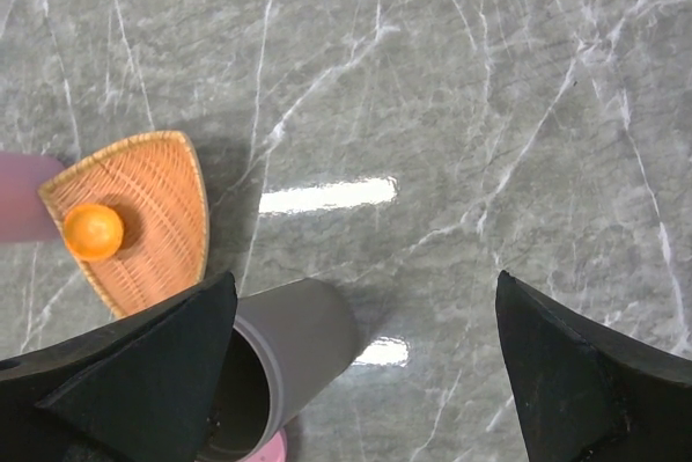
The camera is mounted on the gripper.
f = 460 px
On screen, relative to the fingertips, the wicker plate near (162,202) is higher.
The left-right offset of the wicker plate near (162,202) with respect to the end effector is 228mm to the left.
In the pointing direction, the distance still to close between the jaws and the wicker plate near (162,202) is 249mm.
